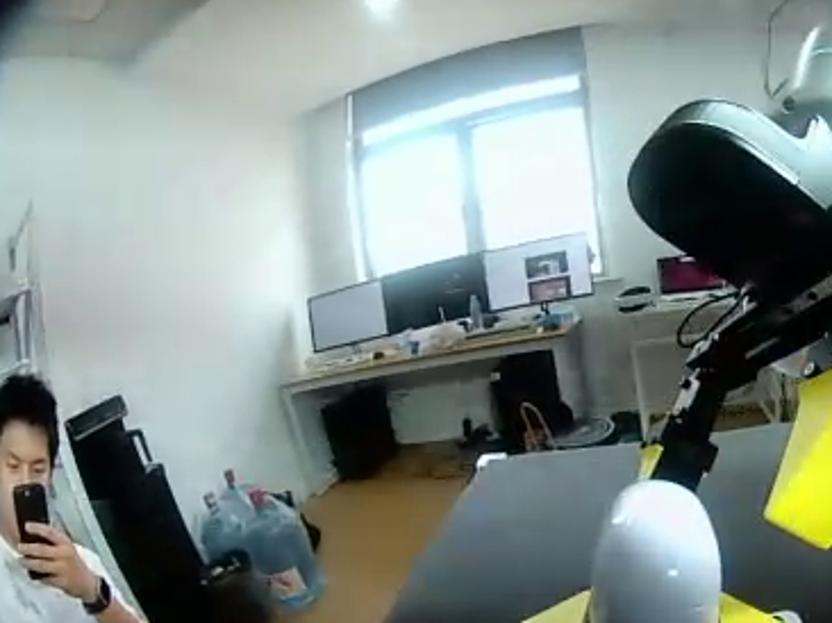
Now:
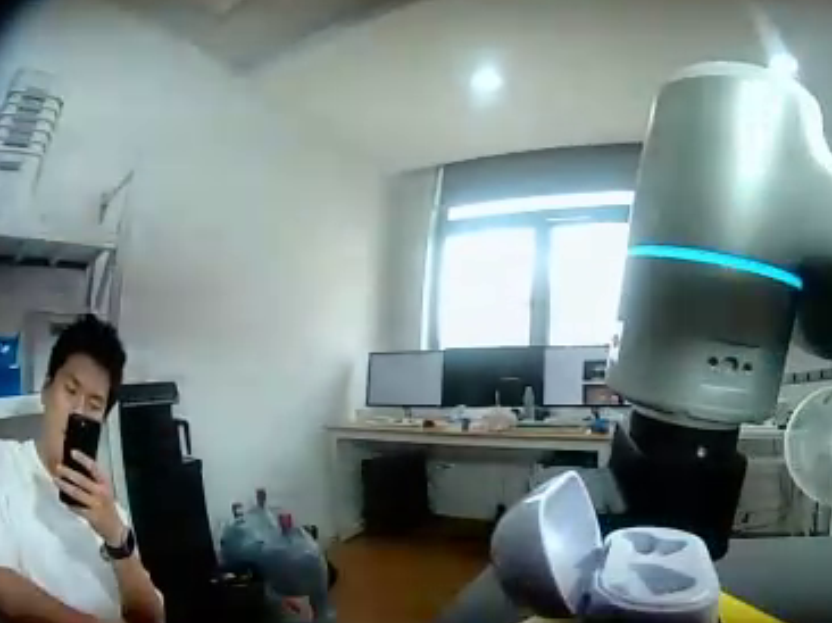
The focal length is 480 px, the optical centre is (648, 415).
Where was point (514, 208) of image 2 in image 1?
[430, 119]
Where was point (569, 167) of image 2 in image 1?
[481, 67]
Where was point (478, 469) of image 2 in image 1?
[437, 388]
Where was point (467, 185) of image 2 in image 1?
[377, 106]
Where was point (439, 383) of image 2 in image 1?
[382, 311]
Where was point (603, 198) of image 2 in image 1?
[522, 93]
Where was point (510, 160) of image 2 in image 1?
[418, 72]
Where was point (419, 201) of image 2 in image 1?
[331, 133]
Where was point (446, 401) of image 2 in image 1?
[392, 328]
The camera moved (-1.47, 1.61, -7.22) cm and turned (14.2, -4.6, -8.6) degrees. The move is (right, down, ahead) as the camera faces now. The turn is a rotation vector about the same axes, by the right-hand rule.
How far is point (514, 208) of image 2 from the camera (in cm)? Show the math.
Match in image 1: (430, 119)
Lens distortion: too large to triangulate
Estimated depth ≈ 293.2 cm
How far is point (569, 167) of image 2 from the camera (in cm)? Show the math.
Match in image 1: (481, 67)
Lens distortion: too large to triangulate
Estimated depth ≈ 283.0 cm
